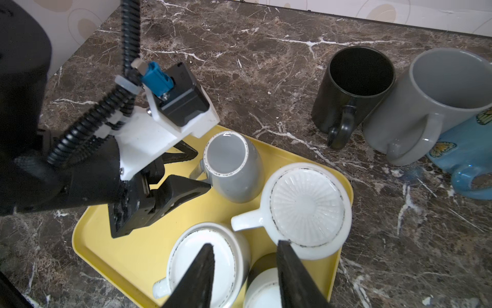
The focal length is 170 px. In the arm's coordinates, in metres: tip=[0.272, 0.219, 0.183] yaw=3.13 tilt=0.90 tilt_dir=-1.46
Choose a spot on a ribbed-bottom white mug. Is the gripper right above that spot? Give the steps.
Ribbed-bottom white mug: pixel (306, 205)
Spot straight below the gripper: (261, 241)
Gap right in the image ~ 0.053 m
Gap up in the image ~ 0.034 m
Image right, in the arm's axes = (cos(yaw), sin(yaw)) = (cos(3.13), sin(3.13)) = (-1.000, 0.012)
Image up, in the arm's axes = (-sin(yaw), cos(yaw)) = (-0.012, -1.000)
Move = gap right * image right + gap up * image up = 0.053 * (-1.000, 0.012) + 0.034 * (-0.012, -1.000) = (-0.053, -0.033) m
New position = tip + move = (0.272, 0.219) + (-0.053, -0.033) = (0.219, 0.186) m
Distance to move = sqrt((-0.053)**2 + (-0.033)**2) = 0.062 m
Lined up (within 0.02 m)? 0.062 >= 0.02, so no
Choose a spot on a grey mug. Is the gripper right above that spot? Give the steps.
Grey mug: pixel (231, 165)
Spot straight below the gripper: (261, 241)
Gap right in the image ~ -0.024 m
Gap up in the image ~ 0.073 m
Image right, in the arm's axes = (cos(yaw), sin(yaw)) = (cos(3.13), sin(3.13)) = (-1.000, 0.012)
Image up, in the arm's axes = (-sin(yaw), cos(yaw)) = (-0.012, -1.000)
Move = gap right * image right + gap up * image up = -0.024 * (-1.000, 0.012) + 0.073 * (-0.012, -1.000) = (0.023, -0.073) m
New position = tip + move = (0.272, 0.219) + (0.023, -0.073) = (0.295, 0.146) m
Distance to move = sqrt(0.023**2 + (-0.073)**2) = 0.077 m
Lined up (within 0.02 m)? 0.077 >= 0.02, so no
